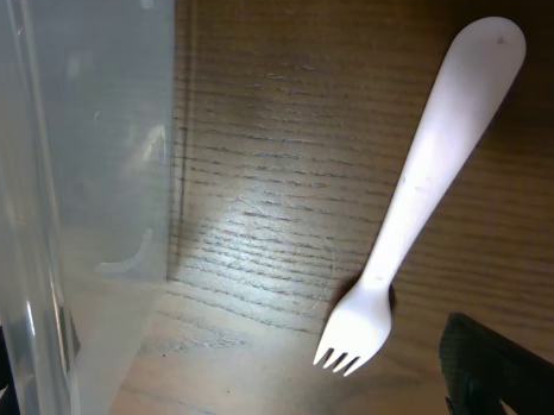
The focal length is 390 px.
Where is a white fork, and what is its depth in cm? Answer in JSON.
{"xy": [483, 62], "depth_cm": 11.6}
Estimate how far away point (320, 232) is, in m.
0.157
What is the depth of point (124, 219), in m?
0.168
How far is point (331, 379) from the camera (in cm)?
18.9
